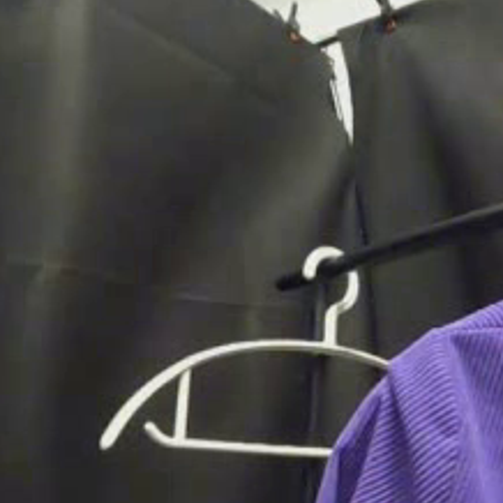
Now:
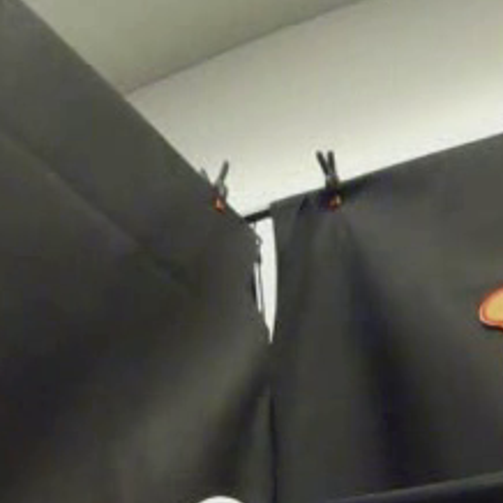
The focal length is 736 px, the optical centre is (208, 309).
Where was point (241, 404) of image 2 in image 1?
[333, 193]
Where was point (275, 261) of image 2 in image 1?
[347, 78]
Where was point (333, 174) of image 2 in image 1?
[386, 4]
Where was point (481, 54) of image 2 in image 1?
out of view
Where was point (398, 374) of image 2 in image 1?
[454, 167]
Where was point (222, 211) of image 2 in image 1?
[297, 41]
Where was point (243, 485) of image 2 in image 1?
[341, 245]
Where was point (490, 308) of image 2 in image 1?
out of view
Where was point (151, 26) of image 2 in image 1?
out of view
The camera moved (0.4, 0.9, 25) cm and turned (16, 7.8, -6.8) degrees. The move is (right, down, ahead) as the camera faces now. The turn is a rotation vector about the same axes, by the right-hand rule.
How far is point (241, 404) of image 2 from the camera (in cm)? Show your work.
Same point in image 1: (333, 193)
Lens distortion: too large to triangulate
Estimated depth: about 91.7 cm
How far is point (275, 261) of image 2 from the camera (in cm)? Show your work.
Same point in image 1: (347, 78)
Lens distortion: too large to triangulate
Estimated depth: about 113.7 cm
